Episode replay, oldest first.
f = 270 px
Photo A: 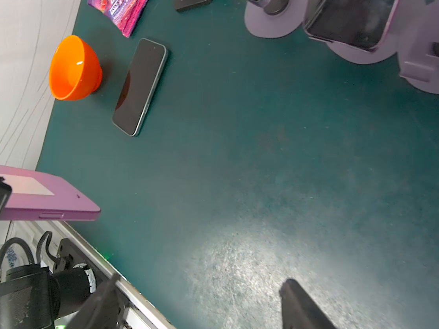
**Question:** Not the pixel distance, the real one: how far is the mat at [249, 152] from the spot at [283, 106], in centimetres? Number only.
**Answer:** 6.6

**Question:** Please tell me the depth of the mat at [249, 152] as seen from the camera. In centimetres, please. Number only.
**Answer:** 33.3

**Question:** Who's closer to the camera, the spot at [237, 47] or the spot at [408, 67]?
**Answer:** spot at [408, 67]

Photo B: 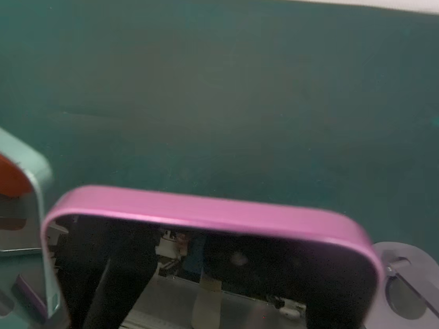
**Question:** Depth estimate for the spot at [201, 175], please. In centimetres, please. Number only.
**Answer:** 26.8

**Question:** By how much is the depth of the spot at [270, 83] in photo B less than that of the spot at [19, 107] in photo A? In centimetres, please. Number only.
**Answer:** 25.5

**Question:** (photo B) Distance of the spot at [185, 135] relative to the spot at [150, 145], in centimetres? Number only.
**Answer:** 3.8

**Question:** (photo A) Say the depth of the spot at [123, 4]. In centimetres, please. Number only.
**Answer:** 43.9

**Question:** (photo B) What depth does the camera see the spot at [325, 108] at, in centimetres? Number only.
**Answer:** 29.5

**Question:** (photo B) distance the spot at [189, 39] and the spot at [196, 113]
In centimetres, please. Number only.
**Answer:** 9.0

